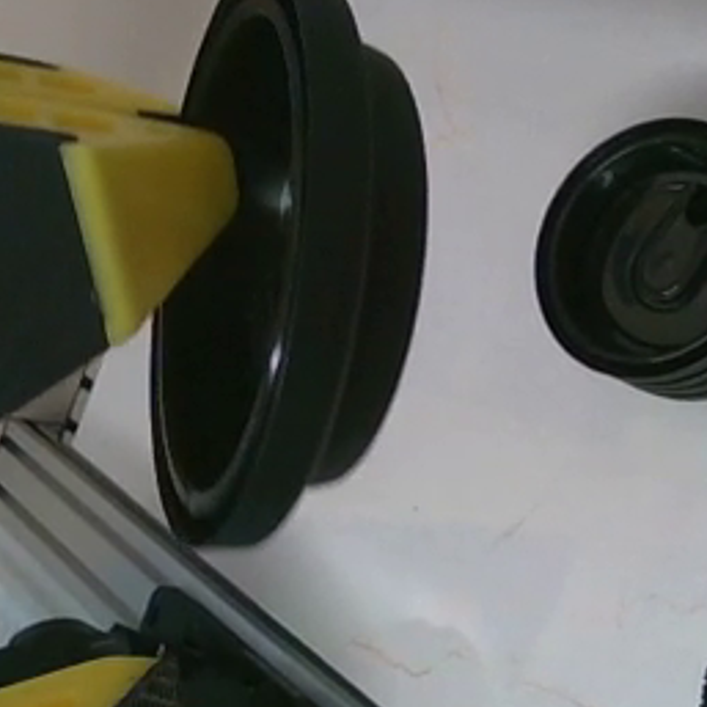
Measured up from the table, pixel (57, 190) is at 28.3 centimetres.
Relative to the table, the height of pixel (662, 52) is 0.0 centimetres.
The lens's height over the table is 36.3 centimetres.
